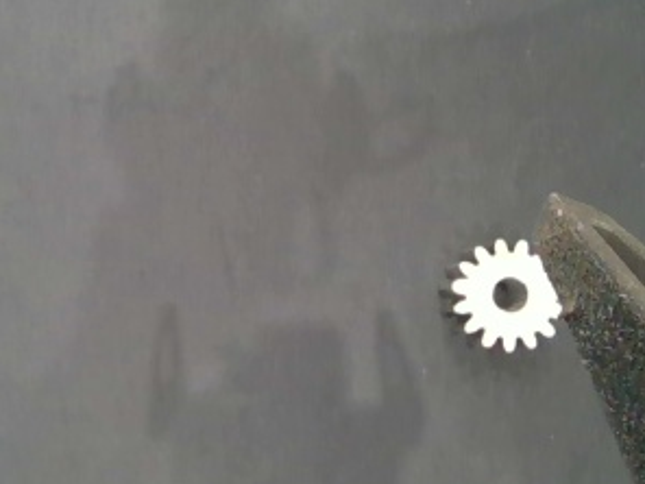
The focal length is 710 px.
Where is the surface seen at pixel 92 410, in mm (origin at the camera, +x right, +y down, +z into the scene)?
(-119, 87, 352)

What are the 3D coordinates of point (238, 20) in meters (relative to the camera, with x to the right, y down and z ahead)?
(-0.046, -0.118, 0.374)

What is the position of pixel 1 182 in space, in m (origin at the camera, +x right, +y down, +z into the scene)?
(-0.173, -0.032, 0.358)

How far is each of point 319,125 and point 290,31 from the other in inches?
2.08

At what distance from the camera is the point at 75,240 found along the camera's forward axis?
0.359 m

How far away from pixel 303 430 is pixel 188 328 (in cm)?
7.7

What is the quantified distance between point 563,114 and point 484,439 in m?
0.166

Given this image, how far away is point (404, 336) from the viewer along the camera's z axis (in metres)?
0.364

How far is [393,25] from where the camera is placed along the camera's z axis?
37.8 centimetres

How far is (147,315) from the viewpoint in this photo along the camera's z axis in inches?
14.08

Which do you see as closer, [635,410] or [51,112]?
[635,410]

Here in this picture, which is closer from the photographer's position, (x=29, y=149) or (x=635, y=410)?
(x=635, y=410)

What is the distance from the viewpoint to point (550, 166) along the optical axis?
0.376 meters

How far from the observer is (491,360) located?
0.365 metres

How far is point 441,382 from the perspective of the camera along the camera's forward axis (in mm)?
363

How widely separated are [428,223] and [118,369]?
0.572ft

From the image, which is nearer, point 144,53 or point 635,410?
point 635,410

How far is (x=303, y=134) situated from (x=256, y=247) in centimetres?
6.4

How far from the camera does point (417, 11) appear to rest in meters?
0.379

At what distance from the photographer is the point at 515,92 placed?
378 millimetres

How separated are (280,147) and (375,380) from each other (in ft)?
0.419
